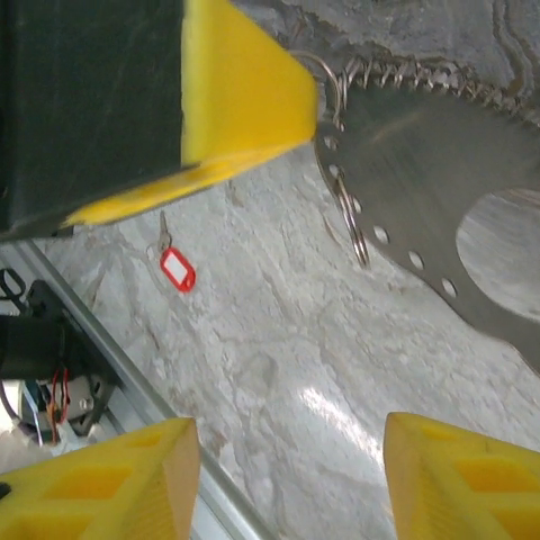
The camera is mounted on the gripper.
The lateral correction needed for the red-tagged key at pixel (177, 269) is to the left.
The axial distance from the jaws to the red-tagged key at pixel (177, 269) is 265 mm.
